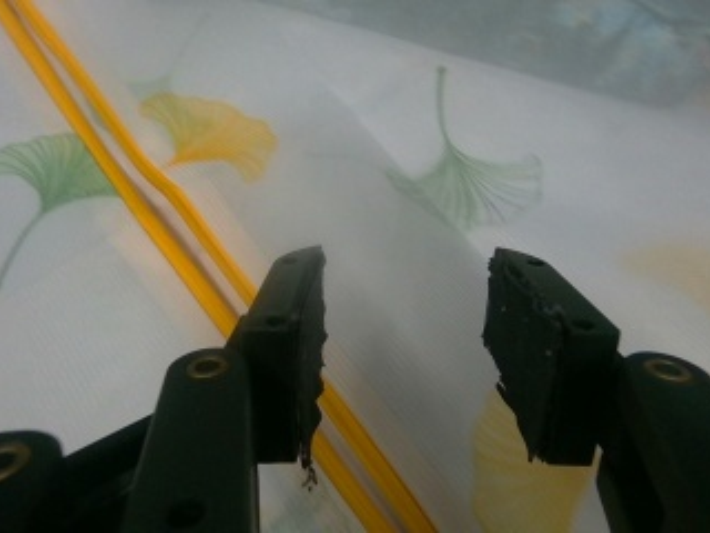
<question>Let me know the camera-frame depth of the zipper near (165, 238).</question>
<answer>Depth: 6.0 in.</answer>
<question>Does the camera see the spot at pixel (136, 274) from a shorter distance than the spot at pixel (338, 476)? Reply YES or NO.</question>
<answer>NO</answer>
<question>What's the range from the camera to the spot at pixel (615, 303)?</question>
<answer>Maybe 5.9 in.</answer>
